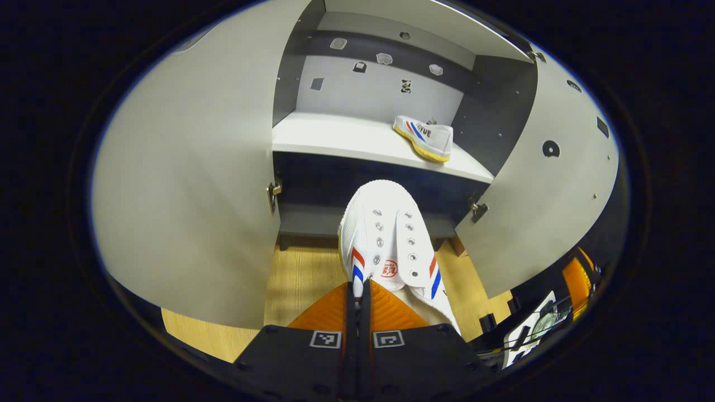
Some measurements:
Locate a pale wooden floor with one point. If it isn't there, say "absent".
(x=296, y=278)
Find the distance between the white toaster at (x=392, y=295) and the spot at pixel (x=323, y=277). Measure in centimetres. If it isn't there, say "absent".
absent
How far into the scene is the smooth grey shelf at (x=334, y=140), counting from the camera? Measure in centimetres. If it isn't there, say "absent".
26.1
Find the distance between the spot at pixel (x=317, y=199) and the can at (x=434, y=8). Measure in centimetres. If it isn't there, say "absent".
absent
Estimate the distance between the camera and the yellow rubber sole at (x=430, y=155). Measure in centimetres. If it isn't there, say "absent".
25.9
Does the spot at pixel (x=392, y=151) fall at a range of less than 50 cm from the camera? (Y/N)
Y
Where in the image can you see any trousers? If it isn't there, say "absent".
absent
